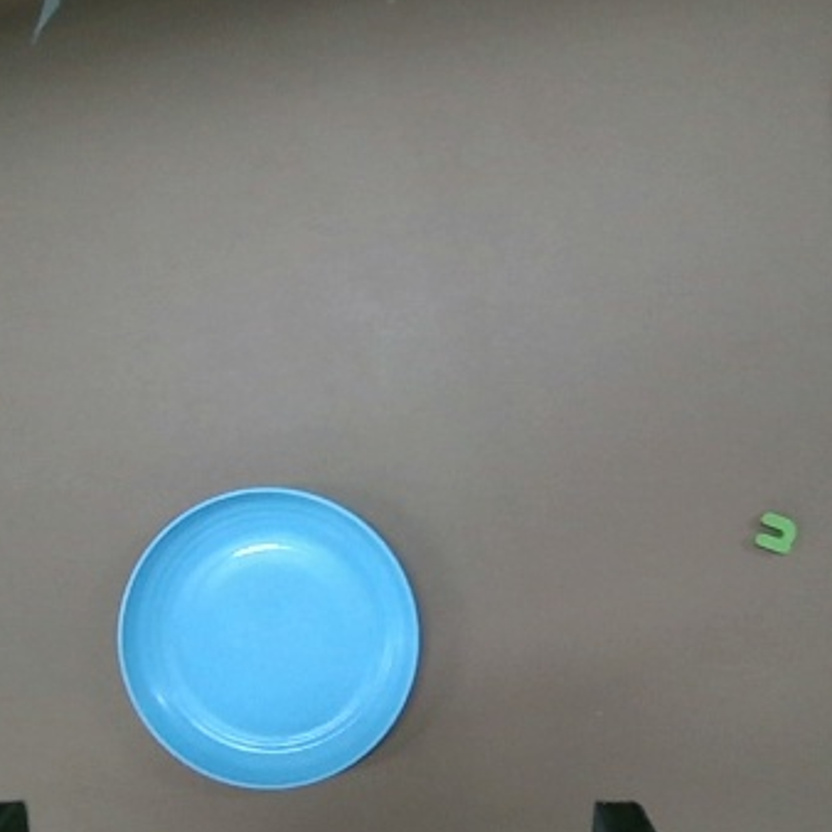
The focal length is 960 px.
Could a parallel gripper set to 0.26 meters close around the blue plate seen at [272, 641]?
Yes.
